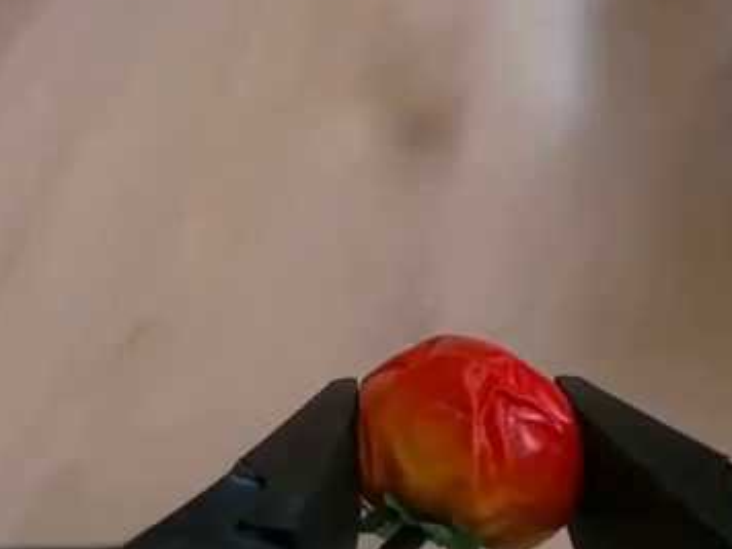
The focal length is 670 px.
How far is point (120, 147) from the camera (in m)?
0.248
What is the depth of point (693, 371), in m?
0.210
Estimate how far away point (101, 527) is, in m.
0.186
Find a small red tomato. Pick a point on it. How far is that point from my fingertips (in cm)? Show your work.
Where the fingertips would meet: at (450, 418), depth ≈ 10.9 cm
Small red tomato: at (471, 449), depth ≈ 8.5 cm
Forward = object depth − fingertip depth = 8.5 − 10.9 = -2.4 cm
Right of the fingertips ≈ 0.0 cm
Down from the fingertips ≈ 0.0 cm
Straight-line distance = √(forward² + right² + down²) = √((-2.4)² + 0.0² + 0.0²) = 2.4 cm
